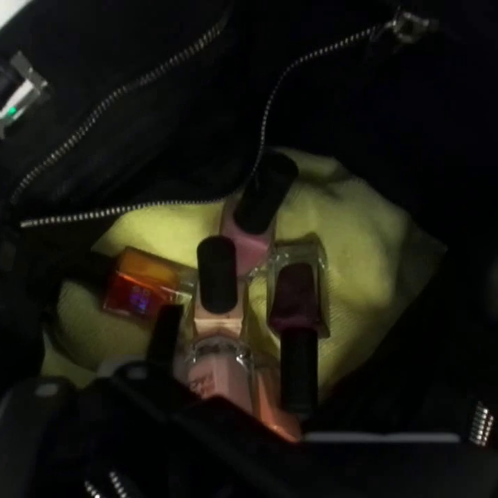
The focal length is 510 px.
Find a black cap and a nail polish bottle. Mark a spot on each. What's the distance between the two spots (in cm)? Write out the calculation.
Black cap: at (268, 187), depth ≈ 21.9 cm
Nail polish bottle: at (249, 213), depth ≈ 22.9 cm
Offset across the image ≈ 1.3 cm
Depth offset = 22.9 - 21.9 = 1.0 cm
Distance = √(offset across the image² + depth offset²) = √(1.3² + 1.0²) = 1.6 cm
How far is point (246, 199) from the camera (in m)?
0.229
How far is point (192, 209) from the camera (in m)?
0.261
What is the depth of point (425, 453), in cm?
9.2
